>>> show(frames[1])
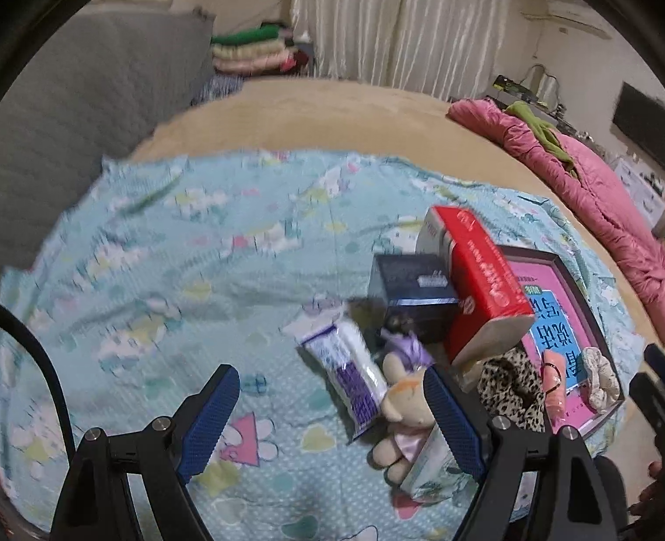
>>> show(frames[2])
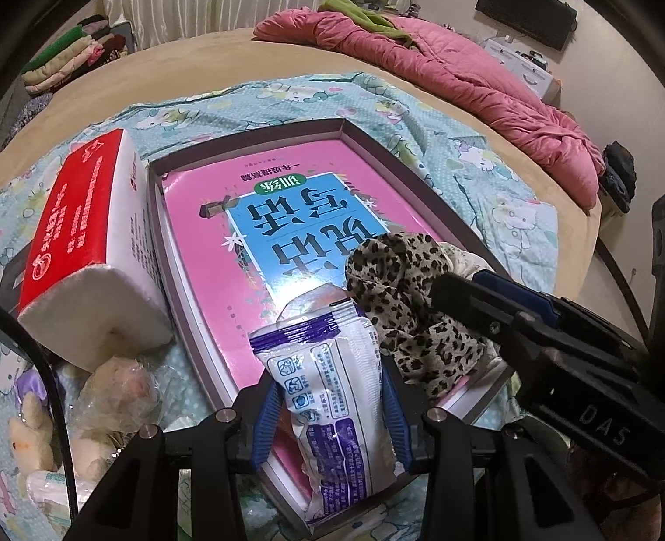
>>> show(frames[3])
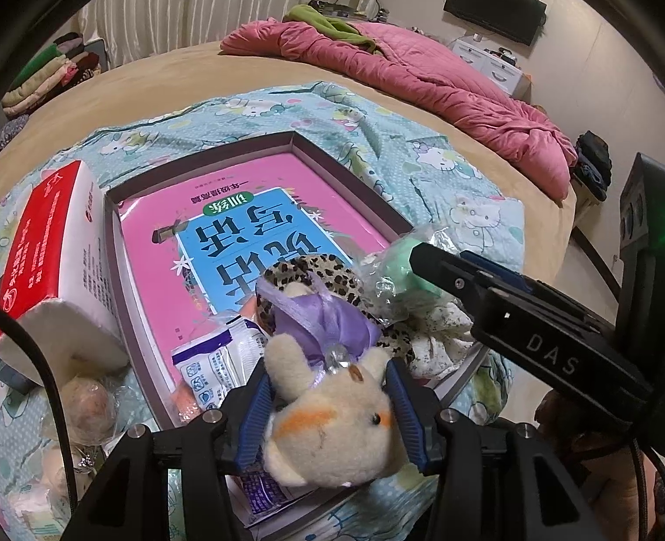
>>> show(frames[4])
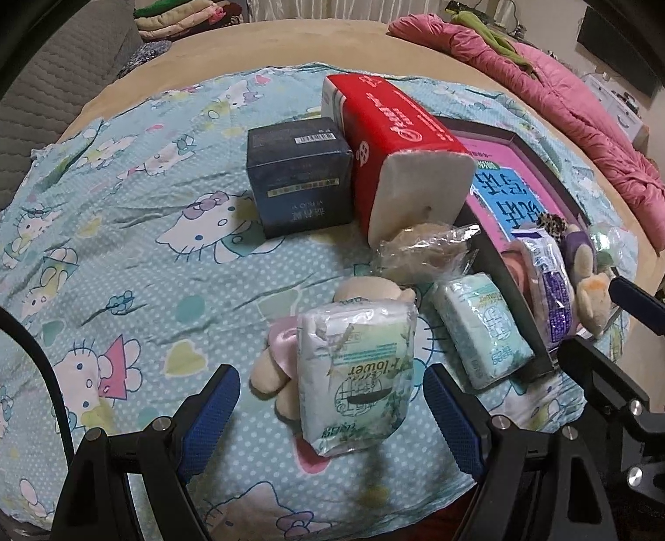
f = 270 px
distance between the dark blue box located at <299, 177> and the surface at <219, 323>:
11.6 cm
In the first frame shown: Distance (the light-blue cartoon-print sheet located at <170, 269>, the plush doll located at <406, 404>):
30.4 cm
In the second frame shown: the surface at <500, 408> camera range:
15.3 cm
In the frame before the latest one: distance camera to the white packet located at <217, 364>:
11.3 cm
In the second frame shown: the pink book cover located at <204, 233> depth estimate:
19.4 cm
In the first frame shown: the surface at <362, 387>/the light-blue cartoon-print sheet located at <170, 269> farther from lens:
the light-blue cartoon-print sheet located at <170, 269>
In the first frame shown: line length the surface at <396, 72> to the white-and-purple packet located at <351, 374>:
296.0 cm
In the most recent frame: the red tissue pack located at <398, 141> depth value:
14.8 cm
